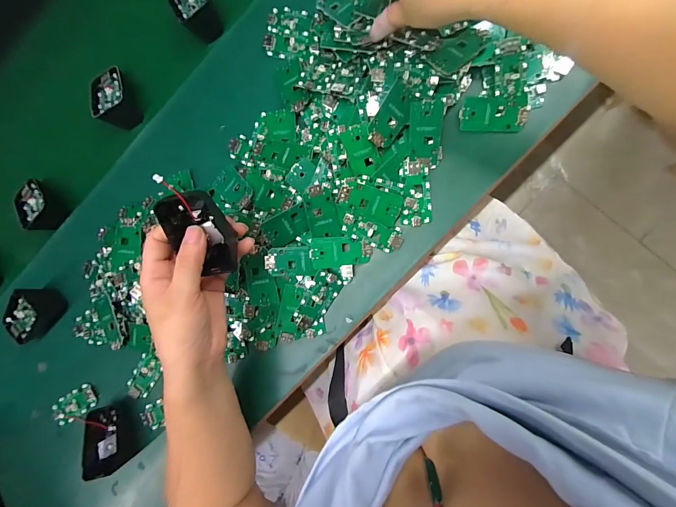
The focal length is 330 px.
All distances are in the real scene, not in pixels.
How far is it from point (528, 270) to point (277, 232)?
320 mm

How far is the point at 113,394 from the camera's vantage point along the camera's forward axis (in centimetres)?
39.5

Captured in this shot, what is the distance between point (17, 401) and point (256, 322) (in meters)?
0.347

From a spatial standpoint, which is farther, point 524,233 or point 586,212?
point 586,212

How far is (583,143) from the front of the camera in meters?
0.992

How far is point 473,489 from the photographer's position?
0.191 m

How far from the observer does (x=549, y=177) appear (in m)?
1.007

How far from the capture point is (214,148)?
383 mm

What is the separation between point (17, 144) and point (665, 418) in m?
1.293

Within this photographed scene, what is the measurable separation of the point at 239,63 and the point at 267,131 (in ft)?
0.320

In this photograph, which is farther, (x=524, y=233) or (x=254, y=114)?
(x=524, y=233)

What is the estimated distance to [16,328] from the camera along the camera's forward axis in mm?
392

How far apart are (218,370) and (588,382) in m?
0.260

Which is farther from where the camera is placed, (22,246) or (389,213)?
(22,246)

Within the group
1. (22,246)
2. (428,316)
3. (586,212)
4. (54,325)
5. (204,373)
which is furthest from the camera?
(586,212)

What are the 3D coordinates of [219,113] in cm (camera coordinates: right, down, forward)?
(-13.9, -16.5, 38.8)

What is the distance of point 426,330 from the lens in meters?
0.353

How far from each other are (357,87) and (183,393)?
321mm

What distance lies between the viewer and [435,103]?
32.0 cm

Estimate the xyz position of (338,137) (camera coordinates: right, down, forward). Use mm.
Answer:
(0, -117, 332)

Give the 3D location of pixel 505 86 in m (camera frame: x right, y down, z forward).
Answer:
(0.166, -0.165, 0.327)

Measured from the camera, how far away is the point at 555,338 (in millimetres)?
335

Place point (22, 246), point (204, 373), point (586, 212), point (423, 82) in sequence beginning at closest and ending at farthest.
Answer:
point (204, 373)
point (423, 82)
point (22, 246)
point (586, 212)
